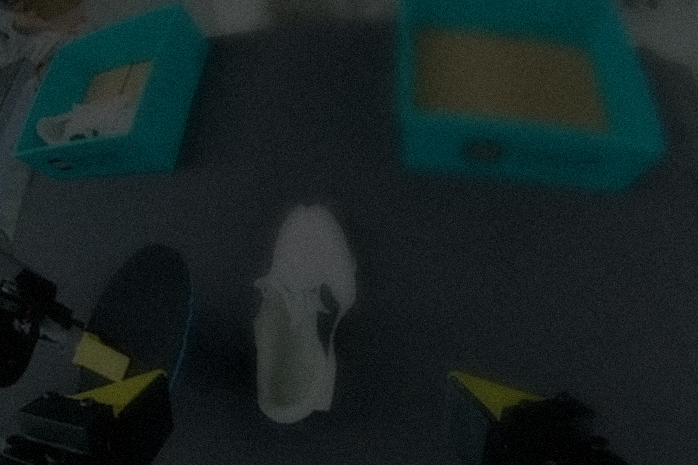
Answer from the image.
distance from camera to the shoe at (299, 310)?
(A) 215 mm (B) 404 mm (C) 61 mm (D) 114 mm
(B) 404 mm
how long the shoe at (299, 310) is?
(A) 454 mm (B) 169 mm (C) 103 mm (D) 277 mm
(D) 277 mm
